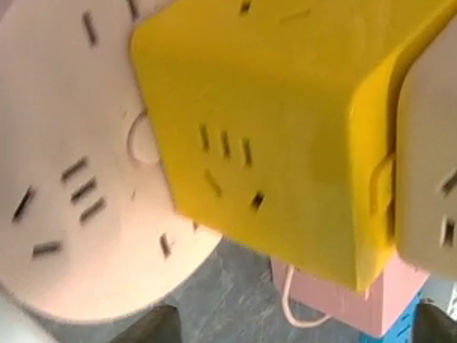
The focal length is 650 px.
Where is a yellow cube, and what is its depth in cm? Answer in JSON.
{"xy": [271, 59], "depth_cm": 13.1}
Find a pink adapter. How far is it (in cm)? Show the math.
Location: (369, 310)
Edge pixels: (290, 298), (416, 295)
Size in the image = sqrt((416 - 290)**2 + (298 - 295)**2) = 126 px
True size ~ 5.8 cm
Depth = focal length * true size / size in the image = 650 * 5.8 / 126 = 29.9 cm
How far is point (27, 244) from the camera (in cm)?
14.3
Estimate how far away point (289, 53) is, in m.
0.131
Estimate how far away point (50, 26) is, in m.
0.130
